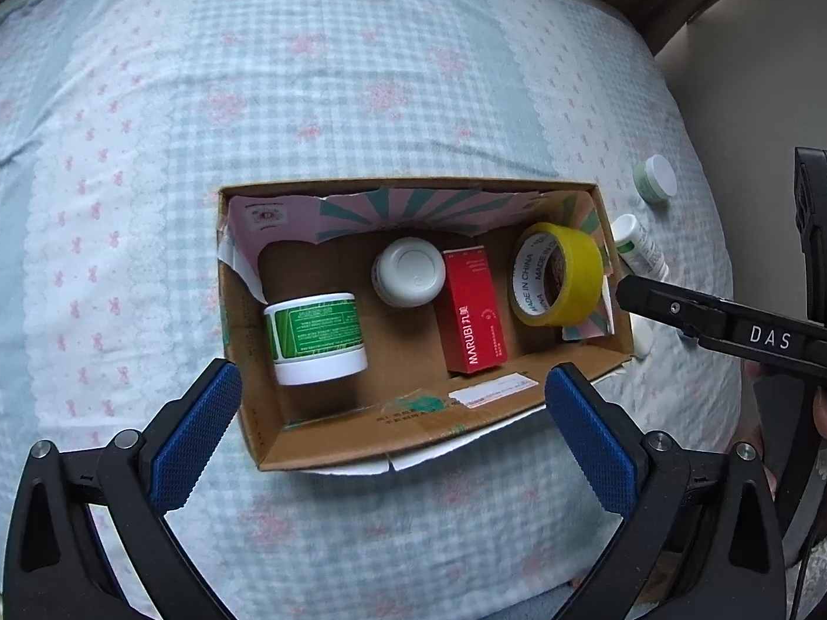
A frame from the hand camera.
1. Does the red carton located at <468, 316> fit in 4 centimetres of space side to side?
no
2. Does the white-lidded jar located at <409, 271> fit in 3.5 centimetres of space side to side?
no
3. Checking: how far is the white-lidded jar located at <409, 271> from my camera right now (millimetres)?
278
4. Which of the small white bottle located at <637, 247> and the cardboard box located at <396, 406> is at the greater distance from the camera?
small white bottle
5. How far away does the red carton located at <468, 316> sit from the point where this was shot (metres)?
0.290
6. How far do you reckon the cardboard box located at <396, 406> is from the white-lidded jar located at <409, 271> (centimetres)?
10.5
